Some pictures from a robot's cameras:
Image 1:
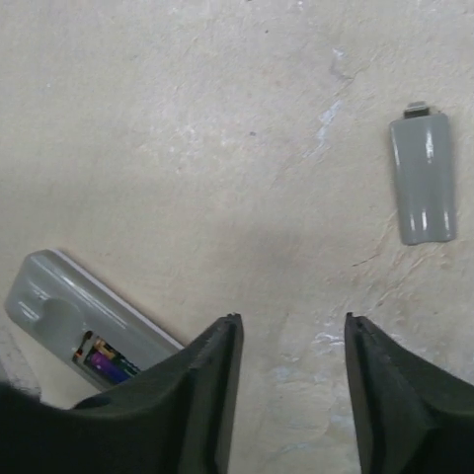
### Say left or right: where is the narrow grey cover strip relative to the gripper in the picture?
right

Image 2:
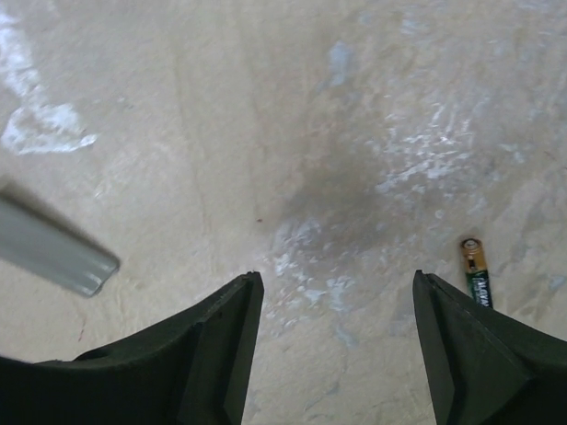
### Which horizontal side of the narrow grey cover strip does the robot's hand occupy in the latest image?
right

